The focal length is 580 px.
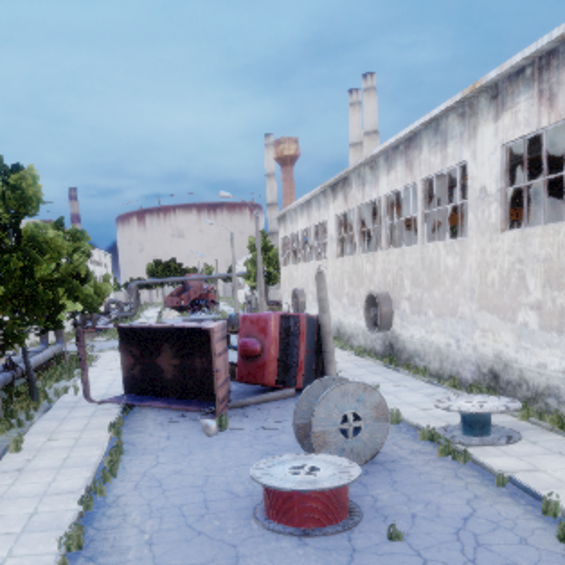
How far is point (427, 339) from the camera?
25.1 m

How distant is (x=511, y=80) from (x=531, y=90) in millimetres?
1114

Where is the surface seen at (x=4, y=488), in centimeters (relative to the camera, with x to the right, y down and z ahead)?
(-672, 499, 1252)

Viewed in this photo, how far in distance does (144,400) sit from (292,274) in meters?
30.0

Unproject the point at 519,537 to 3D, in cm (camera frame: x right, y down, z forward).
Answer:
(387, 431, 990)

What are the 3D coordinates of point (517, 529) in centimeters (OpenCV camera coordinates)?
(395, 431, 1018)

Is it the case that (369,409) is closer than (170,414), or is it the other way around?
(369,409)

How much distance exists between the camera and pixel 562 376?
16938 millimetres

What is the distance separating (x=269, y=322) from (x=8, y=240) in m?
10.7

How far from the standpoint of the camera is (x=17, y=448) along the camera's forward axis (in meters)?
15.5

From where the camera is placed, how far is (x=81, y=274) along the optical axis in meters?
34.9

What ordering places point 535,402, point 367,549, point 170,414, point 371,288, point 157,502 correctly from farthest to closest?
point 371,288, point 170,414, point 535,402, point 157,502, point 367,549

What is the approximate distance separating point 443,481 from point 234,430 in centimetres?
673

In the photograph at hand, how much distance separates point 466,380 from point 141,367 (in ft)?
40.5

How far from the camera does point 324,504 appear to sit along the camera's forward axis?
10.2 meters

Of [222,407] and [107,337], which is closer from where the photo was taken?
[222,407]

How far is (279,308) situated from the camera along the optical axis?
253 ft

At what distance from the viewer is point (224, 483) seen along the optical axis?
12.7 metres

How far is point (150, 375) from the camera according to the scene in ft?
74.0

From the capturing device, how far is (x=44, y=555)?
360 inches

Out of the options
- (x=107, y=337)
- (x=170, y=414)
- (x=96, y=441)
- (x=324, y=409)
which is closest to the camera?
(x=324, y=409)

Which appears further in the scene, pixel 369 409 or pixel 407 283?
pixel 407 283

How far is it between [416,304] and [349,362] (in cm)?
528
